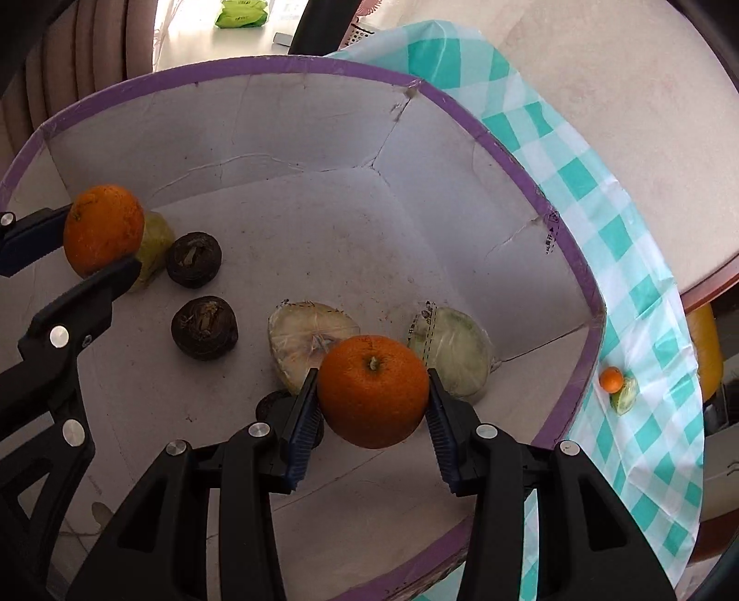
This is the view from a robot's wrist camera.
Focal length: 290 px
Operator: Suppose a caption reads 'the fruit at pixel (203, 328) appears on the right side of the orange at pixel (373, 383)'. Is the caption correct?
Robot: no
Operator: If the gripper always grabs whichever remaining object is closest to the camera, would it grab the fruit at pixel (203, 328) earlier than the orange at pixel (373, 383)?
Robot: no
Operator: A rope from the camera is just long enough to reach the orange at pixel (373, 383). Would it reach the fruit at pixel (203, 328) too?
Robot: no
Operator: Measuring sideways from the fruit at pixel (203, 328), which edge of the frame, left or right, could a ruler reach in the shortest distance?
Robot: left
